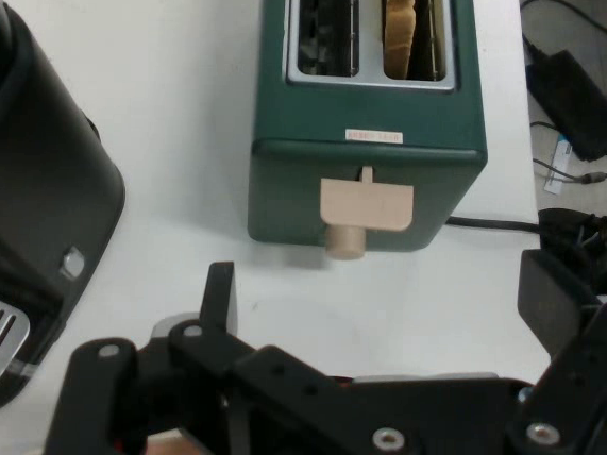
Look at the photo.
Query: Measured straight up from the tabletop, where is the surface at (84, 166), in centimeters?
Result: Around 9.0 cm.
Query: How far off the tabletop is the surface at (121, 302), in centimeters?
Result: Around 0.0 cm.
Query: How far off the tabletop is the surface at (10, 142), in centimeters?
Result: Around 17.3 cm.
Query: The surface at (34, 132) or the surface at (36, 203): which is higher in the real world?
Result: The surface at (34, 132).
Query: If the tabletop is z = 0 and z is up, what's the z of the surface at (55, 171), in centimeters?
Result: Around 12.0 cm.
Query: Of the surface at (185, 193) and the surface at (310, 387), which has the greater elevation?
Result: The surface at (310, 387).
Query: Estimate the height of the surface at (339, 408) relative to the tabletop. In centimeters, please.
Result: Around 35.1 cm.
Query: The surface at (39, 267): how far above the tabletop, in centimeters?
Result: Around 8.3 cm.
